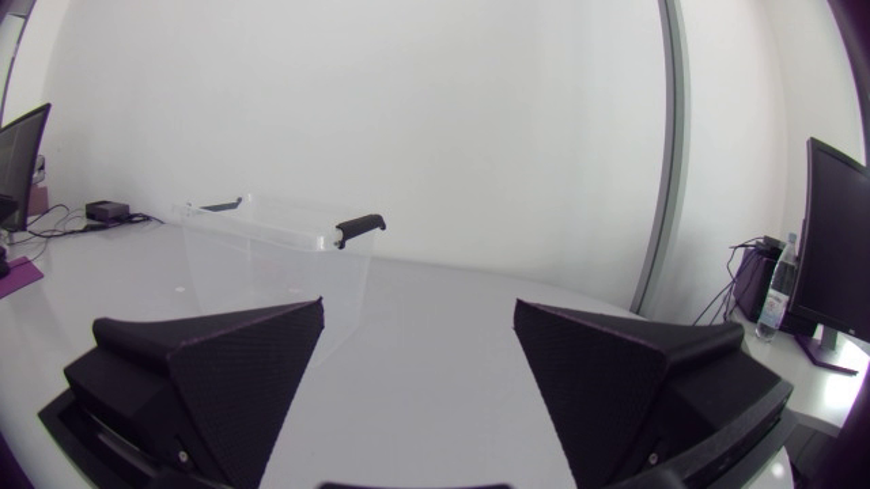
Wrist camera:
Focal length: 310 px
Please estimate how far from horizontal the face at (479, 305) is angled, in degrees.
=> 0 degrees
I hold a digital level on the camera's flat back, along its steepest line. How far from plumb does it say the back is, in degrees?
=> 14 degrees
